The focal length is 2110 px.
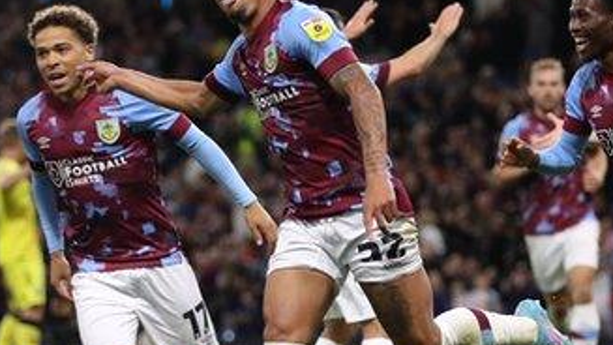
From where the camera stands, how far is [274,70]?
9011mm

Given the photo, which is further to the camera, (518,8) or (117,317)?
(518,8)

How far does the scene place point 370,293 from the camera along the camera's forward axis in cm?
917

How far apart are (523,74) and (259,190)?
4.18 m

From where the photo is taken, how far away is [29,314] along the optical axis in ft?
65.5

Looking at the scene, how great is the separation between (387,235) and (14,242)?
38.2 feet

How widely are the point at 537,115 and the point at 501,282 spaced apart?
1046 cm

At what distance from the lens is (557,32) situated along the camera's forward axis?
31043mm

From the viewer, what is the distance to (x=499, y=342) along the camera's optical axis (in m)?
9.85

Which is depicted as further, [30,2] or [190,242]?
[30,2]

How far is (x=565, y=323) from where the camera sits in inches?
693

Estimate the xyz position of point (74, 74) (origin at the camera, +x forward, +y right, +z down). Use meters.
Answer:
(10.02, -1.10, -0.47)

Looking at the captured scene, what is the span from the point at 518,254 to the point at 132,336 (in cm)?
1729

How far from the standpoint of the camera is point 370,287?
911 cm

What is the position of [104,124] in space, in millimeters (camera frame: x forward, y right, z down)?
(10011, -959, -226)

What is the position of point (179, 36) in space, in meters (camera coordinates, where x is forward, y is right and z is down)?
(35.59, -2.14, -2.29)

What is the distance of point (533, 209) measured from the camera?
17056 mm

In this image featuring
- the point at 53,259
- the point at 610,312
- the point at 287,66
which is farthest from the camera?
the point at 610,312

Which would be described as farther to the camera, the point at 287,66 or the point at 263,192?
the point at 263,192

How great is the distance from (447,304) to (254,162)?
17.9ft

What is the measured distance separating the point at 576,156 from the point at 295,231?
2087 millimetres

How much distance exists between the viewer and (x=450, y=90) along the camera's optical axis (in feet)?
102

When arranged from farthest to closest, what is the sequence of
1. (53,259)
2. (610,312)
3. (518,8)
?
(518,8) → (610,312) → (53,259)
